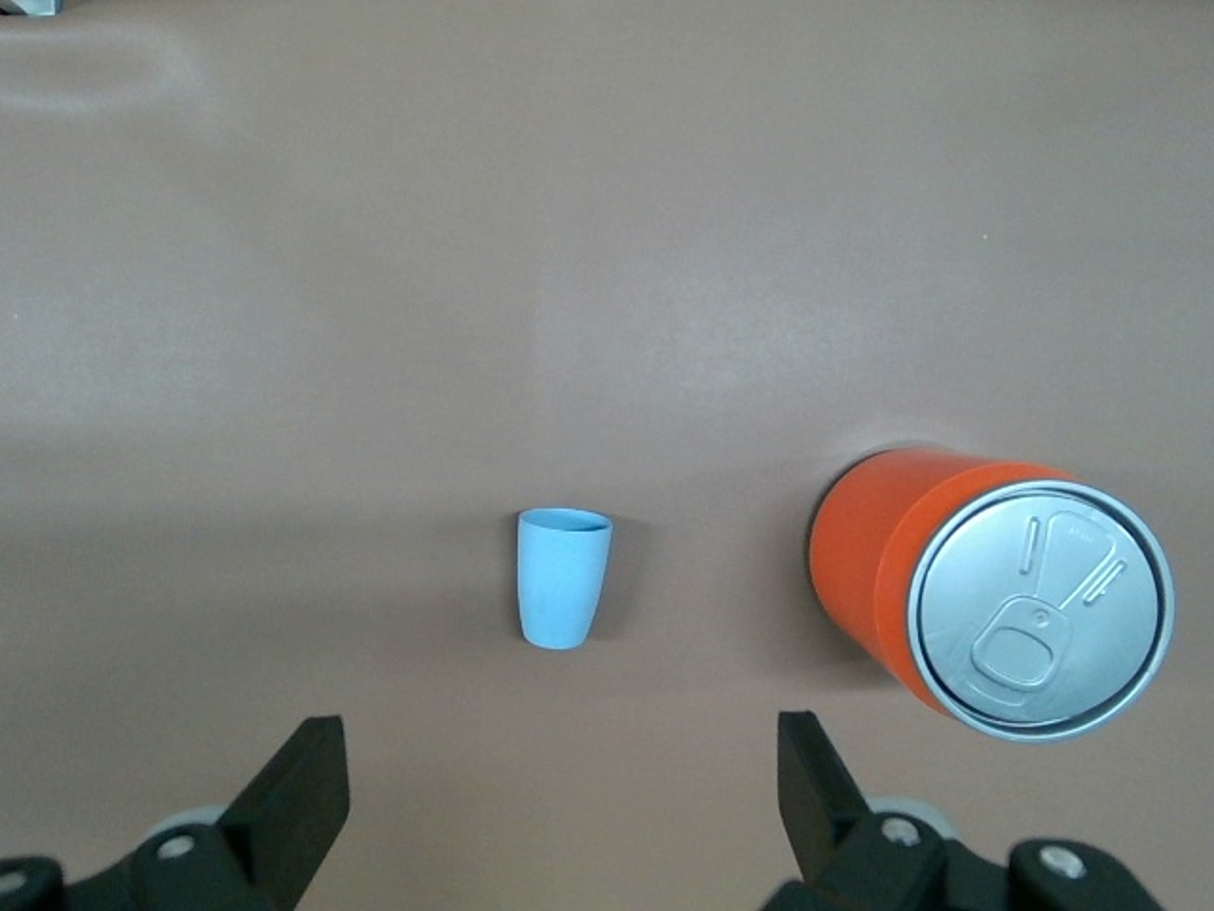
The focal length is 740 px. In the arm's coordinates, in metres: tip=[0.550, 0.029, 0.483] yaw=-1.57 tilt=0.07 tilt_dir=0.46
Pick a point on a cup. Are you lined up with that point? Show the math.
Cup: at (987, 591)
Spot straight below the gripper: (612, 496)
Gap right in the image ≈ 0.233 m
Gap up in the image ≈ -0.040 m
Image right, in the arm's axes = (cos(yaw), sin(yaw)) = (cos(-1.57), sin(-1.57)) = (0.001, -1.000)
Image up, in the arm's axes = (-sin(yaw), cos(yaw)) = (1.000, 0.001)
Move = gap right * image right + gap up * image up = 0.233 * (0.001, -1.000) + (-0.040) * (1.000, 0.001) = (-0.040, -0.233) m
New position = tip + move = (0.550, 0.029) + (-0.040, -0.233) = (0.510, -0.204) m
Length of the move = sqrt((-0.040)^2 + (-0.233)^2) = 0.236 m
Lined up (within 0.02 m)? 0.236 >= 0.02, so no
